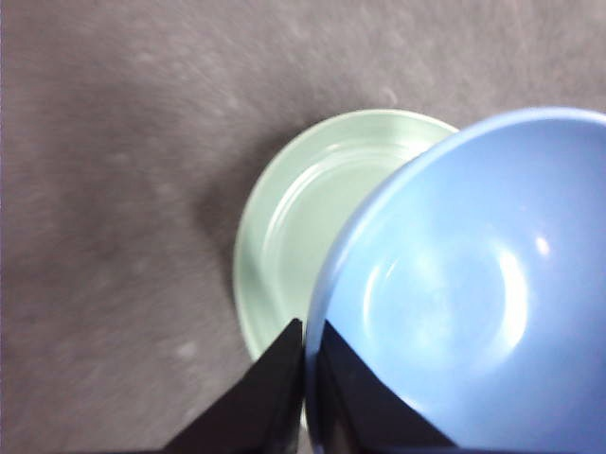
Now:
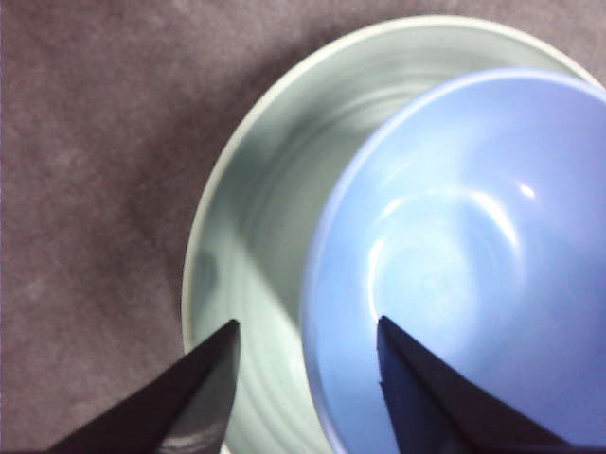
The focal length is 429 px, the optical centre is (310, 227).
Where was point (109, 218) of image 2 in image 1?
[180, 229]
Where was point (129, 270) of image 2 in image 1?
[191, 261]
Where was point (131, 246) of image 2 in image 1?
[193, 246]
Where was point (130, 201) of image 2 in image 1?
[193, 219]
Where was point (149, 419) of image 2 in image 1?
on the gripper
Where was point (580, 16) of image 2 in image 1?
[478, 109]
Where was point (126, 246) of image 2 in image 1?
[190, 246]
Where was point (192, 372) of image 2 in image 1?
on the gripper
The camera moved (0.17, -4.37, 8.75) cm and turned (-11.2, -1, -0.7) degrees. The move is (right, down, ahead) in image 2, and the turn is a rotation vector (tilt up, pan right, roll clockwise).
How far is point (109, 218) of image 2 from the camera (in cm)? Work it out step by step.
Same point in image 1: (180, 229)
Lens distortion: small
Corrected for the turn = (180, 229) rotated by (11.2, 1, 0.7) degrees = (186, 143)
Disparity in x = 186 - 109 = 77 px
Pixels from centre = 186 - 310 = -124 px
Depth = (focal length * move right - pixels from centre * move ahead) / disparity = (429 * 0.17 - (-124) * 8.75) / 77 = (72.93 - (-1085)) / 77 = 1157.93 / 77 = 15.0 cm
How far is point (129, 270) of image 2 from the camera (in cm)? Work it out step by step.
Same point in image 1: (191, 261)
Lens distortion: small
Corrected for the turn = (191, 261) rotated by (11.2, 1, 0.7) degrees = (199, 175)
Disparity in y = 175 - 270 = -95 px
Pixels from centre = 175 - 227 = -52 px
Depth = (focal length * move down - pixels from centre * move ahead) / disparity = (429 * (-4.37) - (-52) * 8.75) / (-95) = (-1874.73 - (-455)) / (-95) = -1419.73 / (-95) = 14.9 cm
